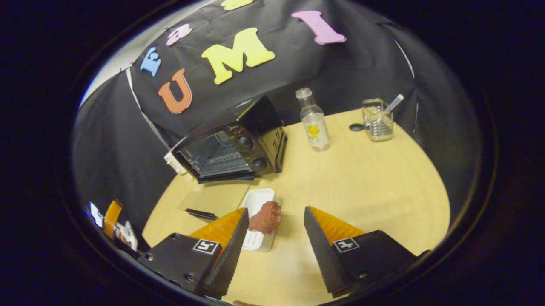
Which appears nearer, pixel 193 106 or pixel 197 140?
pixel 197 140

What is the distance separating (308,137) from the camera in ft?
1.25

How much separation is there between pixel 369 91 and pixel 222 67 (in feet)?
2.42

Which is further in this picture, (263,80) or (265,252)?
(263,80)

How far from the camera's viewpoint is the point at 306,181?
0.33m

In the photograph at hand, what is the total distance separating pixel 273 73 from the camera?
517mm

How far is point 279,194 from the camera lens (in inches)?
12.82

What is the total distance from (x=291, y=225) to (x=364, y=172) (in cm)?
21.2

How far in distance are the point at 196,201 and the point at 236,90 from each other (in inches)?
23.66

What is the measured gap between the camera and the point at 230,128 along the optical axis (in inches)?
11.36

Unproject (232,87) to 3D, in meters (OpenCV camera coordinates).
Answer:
(-0.207, -0.395, 0.590)

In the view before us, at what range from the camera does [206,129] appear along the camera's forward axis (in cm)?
33.7

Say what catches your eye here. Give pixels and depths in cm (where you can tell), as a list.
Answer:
- food (265, 217)
- clear glass door (210, 197)
- wire basket (377, 119)
- small round disc (356, 127): 41.3 cm
- white tray (255, 204): 30.3 cm
- bottle (313, 121): 33.5 cm

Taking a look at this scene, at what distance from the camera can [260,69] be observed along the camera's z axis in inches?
20.26

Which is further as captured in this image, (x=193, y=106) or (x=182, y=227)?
(x=193, y=106)

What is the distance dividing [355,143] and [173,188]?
934 mm

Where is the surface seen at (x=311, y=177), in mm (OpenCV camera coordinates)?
(95, 62, 328)

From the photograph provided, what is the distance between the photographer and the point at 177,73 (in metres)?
0.52
